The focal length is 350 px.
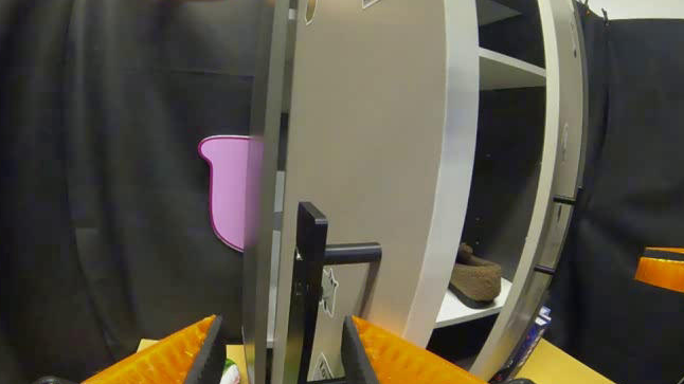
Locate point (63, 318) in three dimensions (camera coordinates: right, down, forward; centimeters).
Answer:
(-66.1, 37.7, 56.4)

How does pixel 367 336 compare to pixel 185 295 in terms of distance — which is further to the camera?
pixel 185 295

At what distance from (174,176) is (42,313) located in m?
0.544

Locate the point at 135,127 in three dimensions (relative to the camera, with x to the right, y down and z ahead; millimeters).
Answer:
(-441, -155, 615)

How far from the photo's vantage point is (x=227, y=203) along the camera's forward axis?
71.1cm

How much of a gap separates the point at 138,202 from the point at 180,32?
0.445 meters

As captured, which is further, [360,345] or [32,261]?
[32,261]

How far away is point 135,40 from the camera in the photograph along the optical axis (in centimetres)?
56.1

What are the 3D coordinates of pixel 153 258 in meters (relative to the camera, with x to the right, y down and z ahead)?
(-0.440, 0.188, 0.697)

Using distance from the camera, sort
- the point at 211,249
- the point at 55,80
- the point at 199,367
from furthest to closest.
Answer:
1. the point at 211,249
2. the point at 55,80
3. the point at 199,367

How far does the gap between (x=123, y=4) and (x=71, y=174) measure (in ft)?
1.473

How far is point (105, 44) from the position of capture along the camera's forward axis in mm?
536

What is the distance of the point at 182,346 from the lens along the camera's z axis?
10.5 centimetres

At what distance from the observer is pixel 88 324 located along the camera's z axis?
0.607m

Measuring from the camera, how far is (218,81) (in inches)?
25.71

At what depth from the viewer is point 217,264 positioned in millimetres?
752

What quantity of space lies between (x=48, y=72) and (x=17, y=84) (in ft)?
0.251

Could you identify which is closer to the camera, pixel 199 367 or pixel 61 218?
pixel 199 367

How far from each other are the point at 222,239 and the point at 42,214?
0.425 meters

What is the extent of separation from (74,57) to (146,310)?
719mm

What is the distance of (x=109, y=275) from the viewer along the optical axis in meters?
0.631

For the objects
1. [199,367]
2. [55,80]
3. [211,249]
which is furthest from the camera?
[211,249]

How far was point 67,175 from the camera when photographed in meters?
0.541
